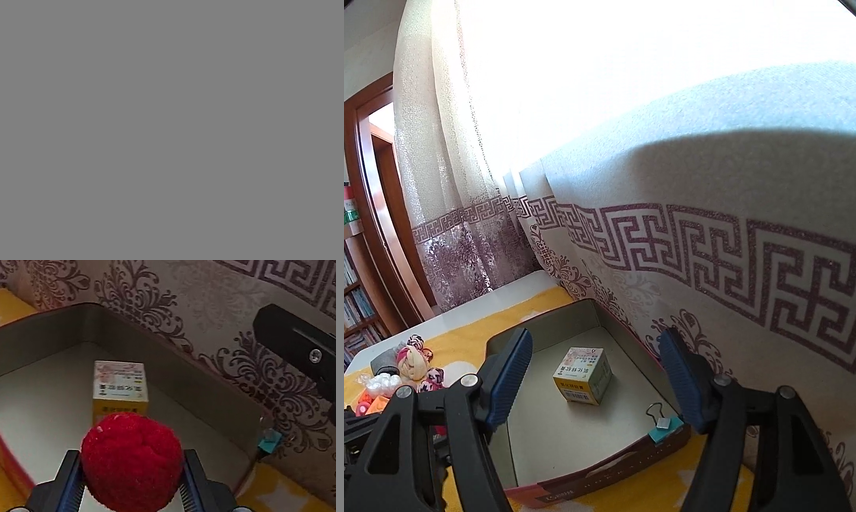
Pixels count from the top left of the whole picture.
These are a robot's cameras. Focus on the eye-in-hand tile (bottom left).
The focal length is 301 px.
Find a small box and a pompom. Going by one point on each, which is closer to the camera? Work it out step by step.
Small box: pixel (120, 391), depth ≈ 24.5 cm
Pompom: pixel (132, 464), depth ≈ 9.8 cm
Depths: 9.8 < 24.5
Closer: pompom
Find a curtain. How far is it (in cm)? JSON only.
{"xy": [225, 271], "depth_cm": 20.2}
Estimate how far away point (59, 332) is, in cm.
33.3
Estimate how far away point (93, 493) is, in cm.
10.8
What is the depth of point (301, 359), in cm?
9.8
